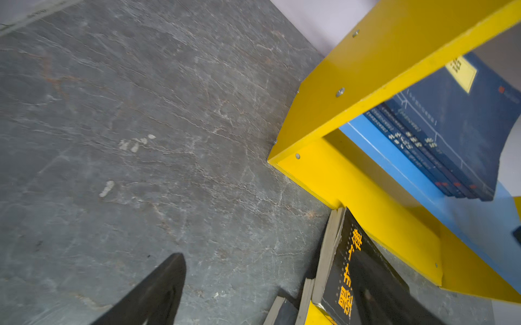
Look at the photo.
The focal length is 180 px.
Q1. Hit the top navy book at pixel [462, 105] sideways toward the farthest side edge of the frame. Which way is that, left or right?
Options: left | right
A1. left

Q2. Suppose a grasp at the current spot misses the top navy book at pixel [462, 105]. Seen from the camera, which side of the empty grasp is the top navy book at pixel [462, 105] on, right or left?
Options: right | left
A2. right

